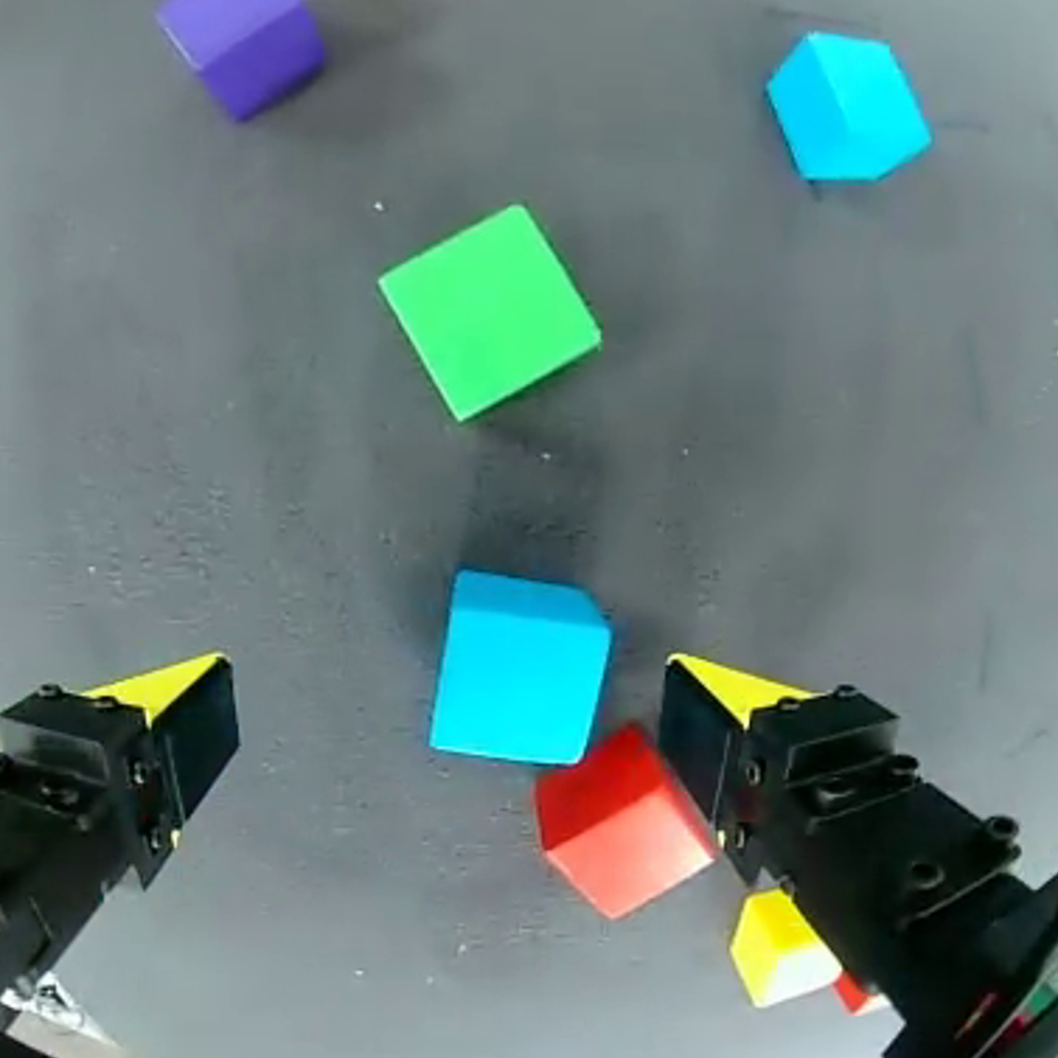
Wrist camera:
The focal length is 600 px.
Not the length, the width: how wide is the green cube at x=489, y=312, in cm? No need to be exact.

3 cm

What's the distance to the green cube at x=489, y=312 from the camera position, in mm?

100 mm

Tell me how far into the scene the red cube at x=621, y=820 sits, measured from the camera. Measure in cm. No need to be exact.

10 cm

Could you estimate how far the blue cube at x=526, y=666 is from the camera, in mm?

99 mm

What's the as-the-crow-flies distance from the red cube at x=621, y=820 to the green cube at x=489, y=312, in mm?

101 mm

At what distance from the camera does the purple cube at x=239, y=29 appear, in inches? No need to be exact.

4 in

